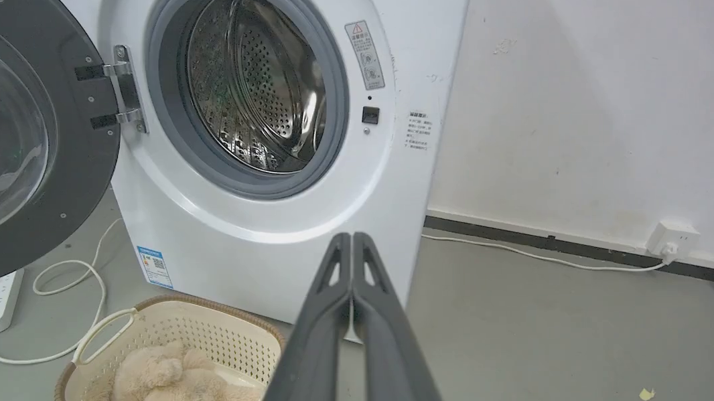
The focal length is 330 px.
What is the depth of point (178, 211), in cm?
62.6
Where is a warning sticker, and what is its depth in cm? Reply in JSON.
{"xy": [355, 29], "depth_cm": 39.8}
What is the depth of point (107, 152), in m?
0.533
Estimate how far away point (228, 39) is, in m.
0.628
